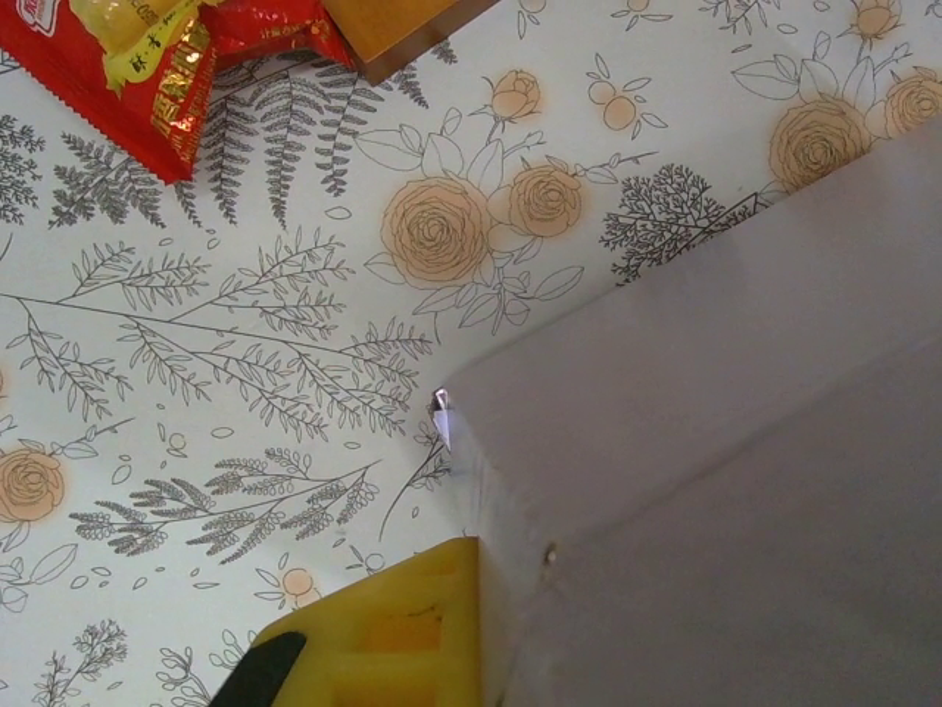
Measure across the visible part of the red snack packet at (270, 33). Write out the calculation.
True size ≈ 3.8 cm
Edge pixels: (213, 35), (339, 32)
Size in the image = √((339 − 213)² + (35 − 32)²) = 126 px
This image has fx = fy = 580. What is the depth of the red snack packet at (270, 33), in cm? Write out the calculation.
Distance from the camera = focal length × true size ÷ size in the image = 580 × 3.8 ÷ 126 = 17.5 cm
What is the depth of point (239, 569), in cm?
21.0
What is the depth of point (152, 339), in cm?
20.7
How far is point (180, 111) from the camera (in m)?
0.17
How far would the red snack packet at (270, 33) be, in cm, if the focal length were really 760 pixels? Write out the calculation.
Distance from the camera = focal length × true size ÷ size in the image = 760 × 3.8 ÷ 126 = 22.9 cm
